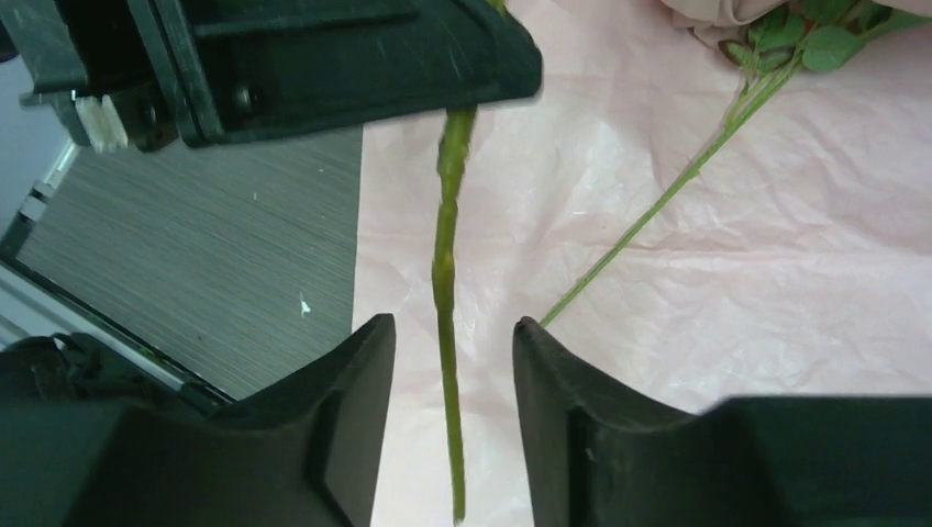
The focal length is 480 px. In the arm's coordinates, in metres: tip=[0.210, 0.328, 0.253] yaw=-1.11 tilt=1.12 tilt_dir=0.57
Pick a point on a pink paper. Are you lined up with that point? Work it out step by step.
Pink paper: at (762, 296)
Where the gripper would land if lowered straight down: (517, 360)
Offset right in the picture ≈ 0.181 m
Offset up in the picture ≈ 0.044 m
Picture right, in the arm's axes = (cos(yaw), sin(yaw)) = (cos(-1.11), sin(-1.11)) = (0.445, -0.896)
Picture up, in the arm's axes = (-sin(yaw), cos(yaw)) = (0.896, 0.445)
Move = offset right * picture right + offset up * picture up = 0.181 * (0.445, -0.896) + 0.044 * (0.896, 0.445) = (0.120, -0.143) m
Target = tip + move = (0.210, 0.328) + (0.120, -0.143) = (0.330, 0.185) m
Distance to move = sqrt(0.120^2 + (-0.143)^2) = 0.187 m
Lined up (within 0.02 m)? 0.187 >= 0.02, so no
